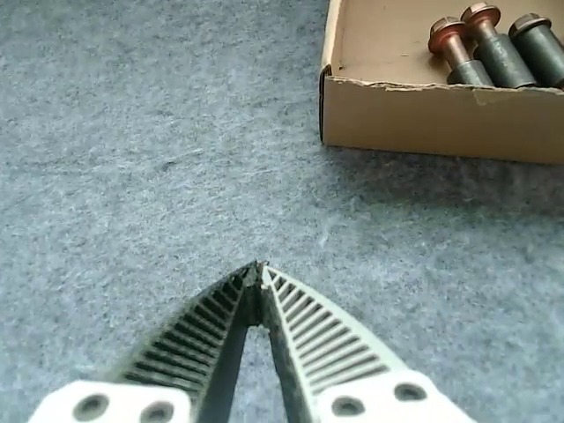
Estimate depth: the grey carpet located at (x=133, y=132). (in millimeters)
218 mm
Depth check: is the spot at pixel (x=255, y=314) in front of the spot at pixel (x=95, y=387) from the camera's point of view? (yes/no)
No
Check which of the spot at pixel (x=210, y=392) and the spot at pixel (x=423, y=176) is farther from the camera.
The spot at pixel (x=423, y=176)
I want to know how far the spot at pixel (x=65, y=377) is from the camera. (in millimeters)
166 mm
